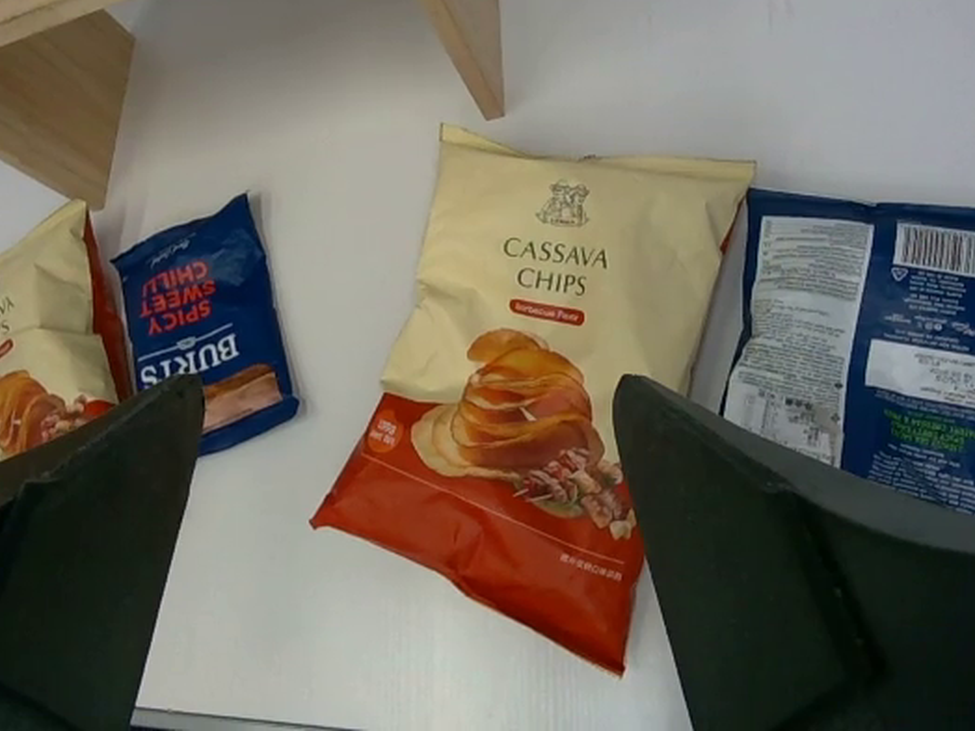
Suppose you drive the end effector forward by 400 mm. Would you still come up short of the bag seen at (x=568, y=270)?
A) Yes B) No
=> B) No
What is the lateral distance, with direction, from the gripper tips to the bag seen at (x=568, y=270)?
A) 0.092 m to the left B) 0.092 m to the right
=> B) 0.092 m to the right
